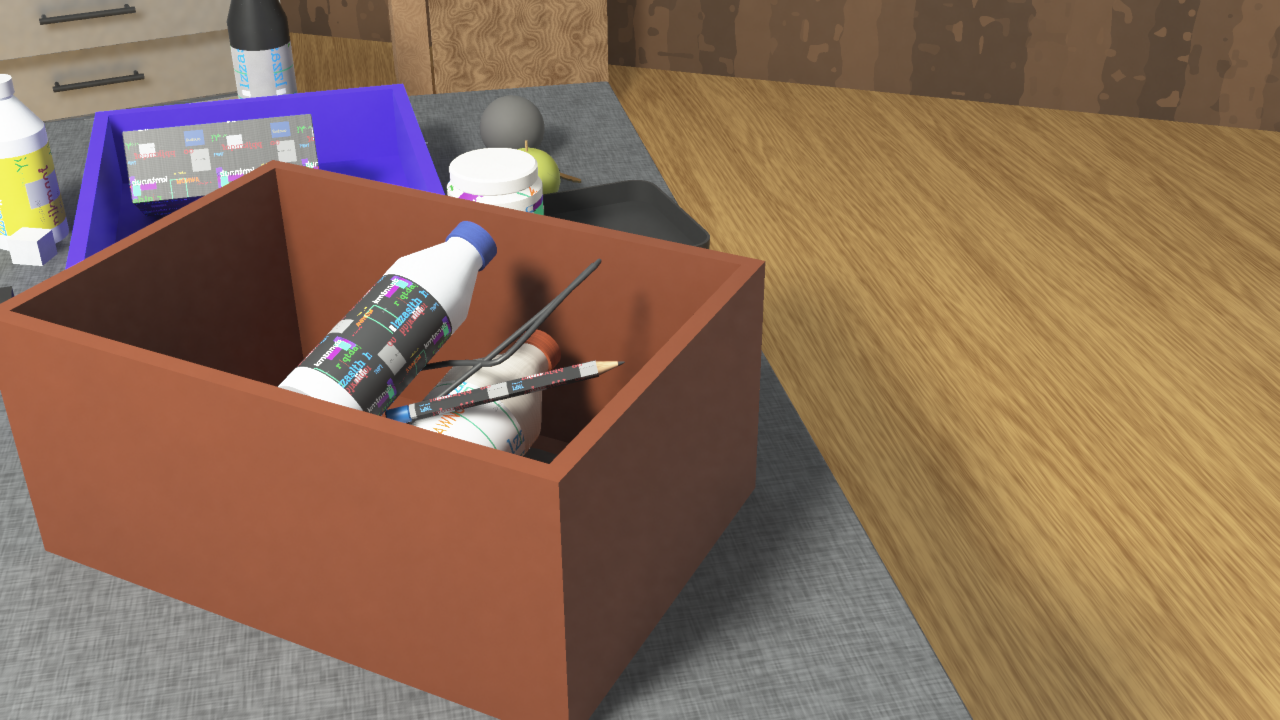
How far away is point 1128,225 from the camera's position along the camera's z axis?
3129mm

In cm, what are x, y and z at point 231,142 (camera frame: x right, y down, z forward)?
(-36.7, -19.5, 124.4)

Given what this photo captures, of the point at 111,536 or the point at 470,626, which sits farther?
the point at 111,536

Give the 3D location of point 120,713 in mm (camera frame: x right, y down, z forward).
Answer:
(-283, 193, 756)

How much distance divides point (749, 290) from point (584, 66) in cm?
289.5

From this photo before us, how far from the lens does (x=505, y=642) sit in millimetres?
719

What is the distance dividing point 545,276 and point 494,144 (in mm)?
522

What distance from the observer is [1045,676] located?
6.166 ft

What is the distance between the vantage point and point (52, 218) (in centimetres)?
126.3

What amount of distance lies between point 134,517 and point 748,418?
379 millimetres

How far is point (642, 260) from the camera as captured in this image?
2.876ft

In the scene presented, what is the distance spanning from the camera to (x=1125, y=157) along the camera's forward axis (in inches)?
136.95

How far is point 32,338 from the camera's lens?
782mm

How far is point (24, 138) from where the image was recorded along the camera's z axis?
1217 millimetres

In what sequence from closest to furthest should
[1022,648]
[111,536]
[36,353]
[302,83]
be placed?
[36,353] < [111,536] < [1022,648] < [302,83]

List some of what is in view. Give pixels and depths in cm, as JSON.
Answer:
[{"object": "bottle", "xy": [396, 325], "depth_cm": 79.5}, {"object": "block", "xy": [32, 246], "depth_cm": 122.4}]

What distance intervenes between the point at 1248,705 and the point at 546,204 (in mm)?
1197

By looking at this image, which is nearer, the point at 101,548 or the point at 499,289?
the point at 101,548
